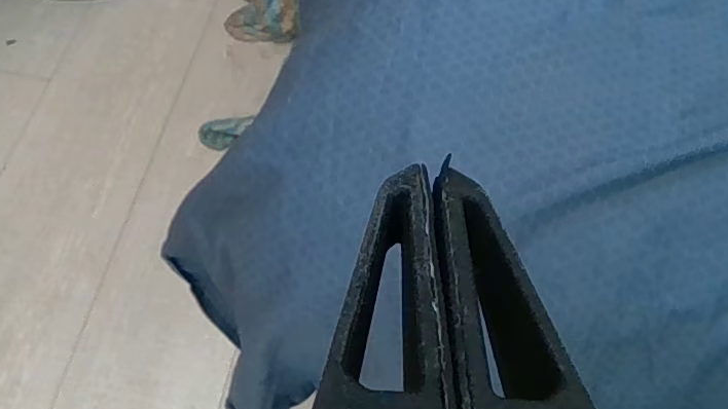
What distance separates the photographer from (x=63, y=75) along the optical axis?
3.690 ft

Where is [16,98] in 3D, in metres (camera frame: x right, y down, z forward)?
(-0.573, -0.175, 1.103)

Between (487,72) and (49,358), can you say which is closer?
(487,72)

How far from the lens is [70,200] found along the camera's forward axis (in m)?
1.04

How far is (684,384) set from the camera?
383 millimetres

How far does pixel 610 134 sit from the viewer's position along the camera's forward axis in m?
0.35

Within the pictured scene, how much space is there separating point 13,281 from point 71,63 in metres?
0.39

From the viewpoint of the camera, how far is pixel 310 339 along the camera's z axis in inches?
16.12

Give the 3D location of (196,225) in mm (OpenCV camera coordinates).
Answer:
(-112, 15, 450)

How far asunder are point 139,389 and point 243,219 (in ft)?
2.08

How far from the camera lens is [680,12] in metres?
0.40

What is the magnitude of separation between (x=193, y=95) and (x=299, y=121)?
808 mm

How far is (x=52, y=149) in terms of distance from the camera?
1.07 meters

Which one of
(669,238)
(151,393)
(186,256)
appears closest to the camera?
(669,238)

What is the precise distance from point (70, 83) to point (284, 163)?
0.89 meters

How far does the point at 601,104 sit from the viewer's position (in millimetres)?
360

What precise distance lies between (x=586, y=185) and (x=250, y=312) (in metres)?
0.22

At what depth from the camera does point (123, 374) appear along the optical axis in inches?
36.91

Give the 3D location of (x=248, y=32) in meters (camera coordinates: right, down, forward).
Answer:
(-0.202, -0.301, 1.174)

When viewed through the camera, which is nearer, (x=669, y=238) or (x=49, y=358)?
(x=669, y=238)

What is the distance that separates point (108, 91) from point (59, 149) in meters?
0.13

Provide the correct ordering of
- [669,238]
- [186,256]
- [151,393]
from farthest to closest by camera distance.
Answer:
[151,393] → [186,256] → [669,238]
